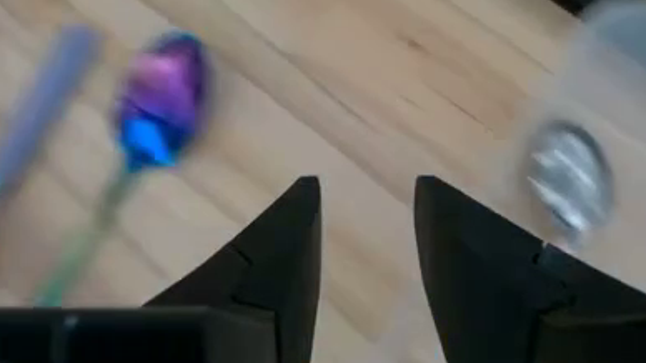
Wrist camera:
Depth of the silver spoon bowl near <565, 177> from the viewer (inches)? 9.8 inches
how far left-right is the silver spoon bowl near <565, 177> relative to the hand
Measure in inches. right 3.9 inches
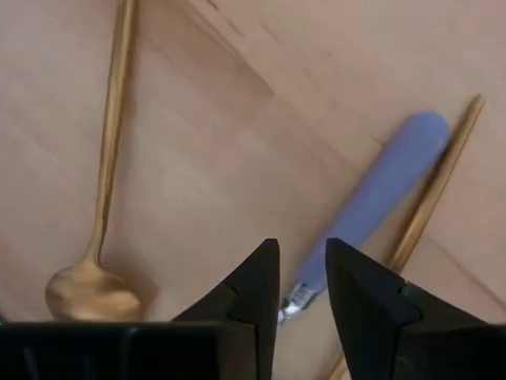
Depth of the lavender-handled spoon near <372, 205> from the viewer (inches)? 5.3 inches
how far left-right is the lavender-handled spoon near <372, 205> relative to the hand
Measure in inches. right 1.1 inches
